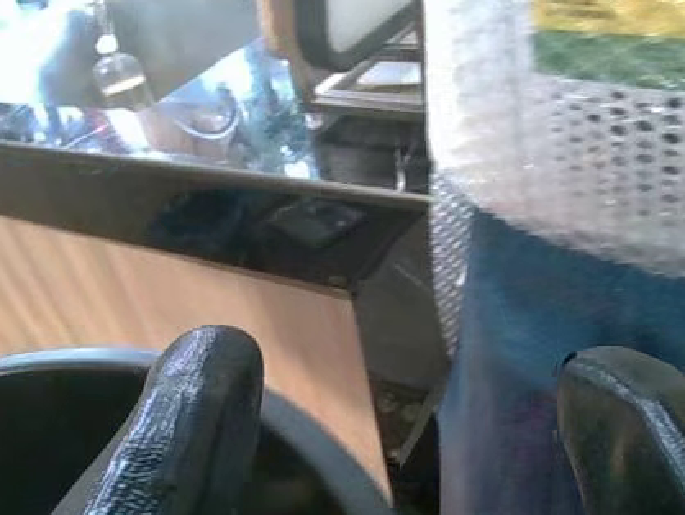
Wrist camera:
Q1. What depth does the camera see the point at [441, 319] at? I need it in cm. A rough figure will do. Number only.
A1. 44

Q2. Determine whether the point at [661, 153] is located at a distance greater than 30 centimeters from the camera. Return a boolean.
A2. false

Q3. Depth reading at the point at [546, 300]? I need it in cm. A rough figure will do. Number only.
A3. 27

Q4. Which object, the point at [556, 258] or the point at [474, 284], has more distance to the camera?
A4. point at [474, 284]

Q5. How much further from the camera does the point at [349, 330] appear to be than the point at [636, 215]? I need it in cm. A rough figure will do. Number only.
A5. 31

